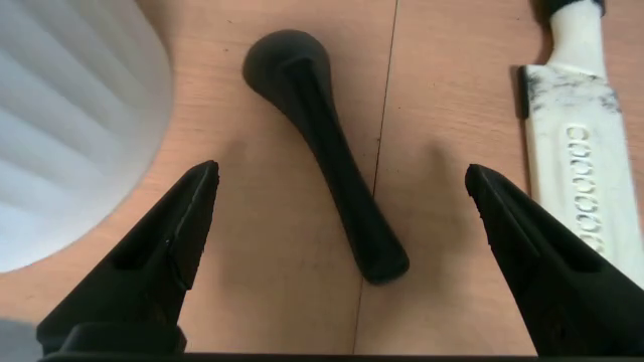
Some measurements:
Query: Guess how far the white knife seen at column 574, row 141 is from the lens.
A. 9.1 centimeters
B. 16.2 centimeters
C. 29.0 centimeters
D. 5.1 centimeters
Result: B.
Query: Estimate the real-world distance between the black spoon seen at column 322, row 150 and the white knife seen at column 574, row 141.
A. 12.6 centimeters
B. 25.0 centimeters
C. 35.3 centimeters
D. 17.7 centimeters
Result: A.
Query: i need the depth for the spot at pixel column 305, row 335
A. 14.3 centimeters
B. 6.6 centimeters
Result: A.
